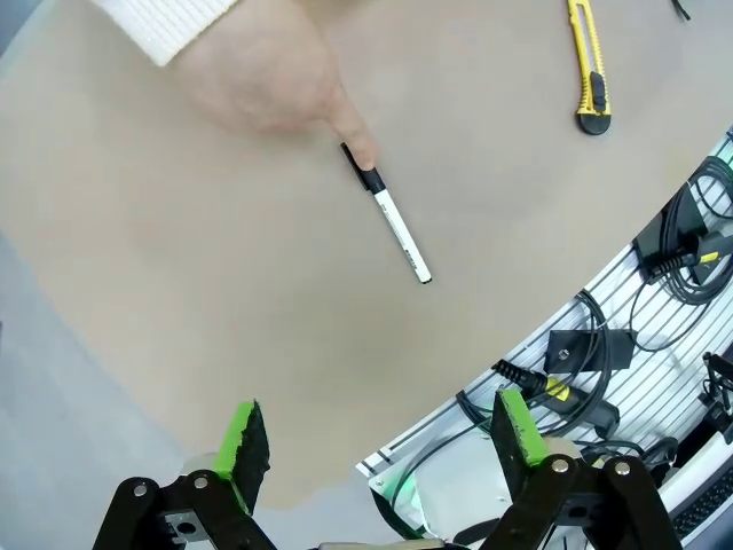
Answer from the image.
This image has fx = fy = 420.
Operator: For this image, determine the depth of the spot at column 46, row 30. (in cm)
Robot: 28.8
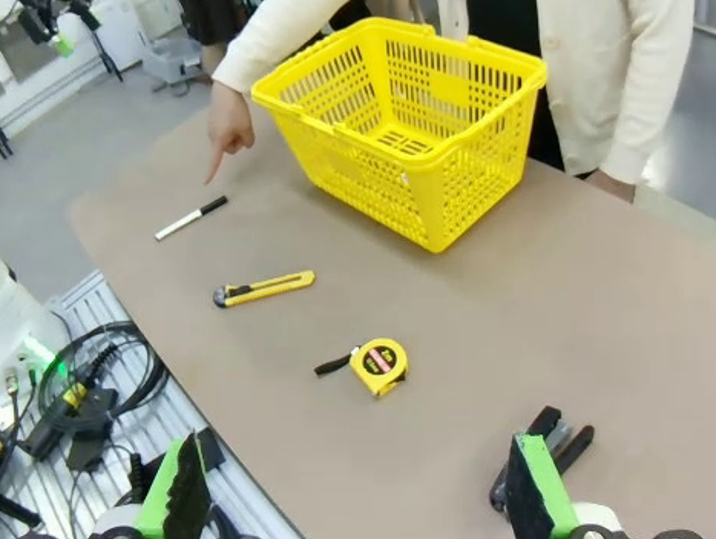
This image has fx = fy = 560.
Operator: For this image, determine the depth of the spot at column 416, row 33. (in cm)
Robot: 77.5
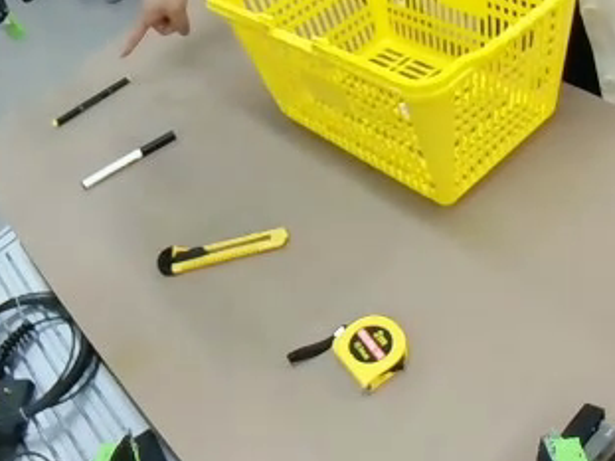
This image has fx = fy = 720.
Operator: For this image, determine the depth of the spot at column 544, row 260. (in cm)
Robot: 64.5
